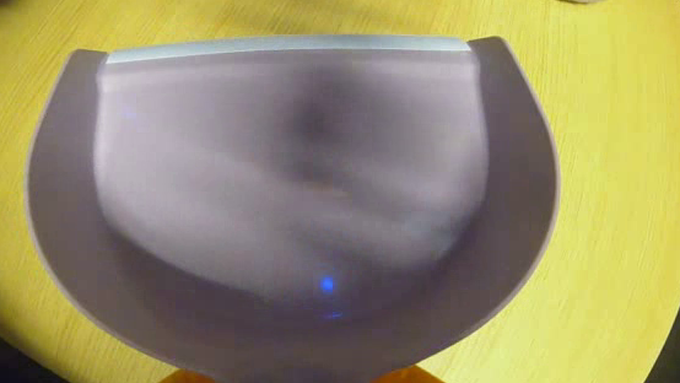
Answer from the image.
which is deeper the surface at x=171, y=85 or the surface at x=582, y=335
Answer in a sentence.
I think the surface at x=582, y=335.

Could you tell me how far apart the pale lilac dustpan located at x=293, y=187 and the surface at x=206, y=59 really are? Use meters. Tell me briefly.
About 0.080m apart.

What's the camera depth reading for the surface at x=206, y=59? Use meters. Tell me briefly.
Roughly 0.166m.

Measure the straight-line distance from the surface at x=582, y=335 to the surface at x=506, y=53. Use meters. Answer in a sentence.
It comes to 0.231m.

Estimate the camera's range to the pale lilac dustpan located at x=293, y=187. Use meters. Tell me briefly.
0.170m or so.

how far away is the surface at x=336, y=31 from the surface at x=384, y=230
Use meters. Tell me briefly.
Looks like 0.161m.

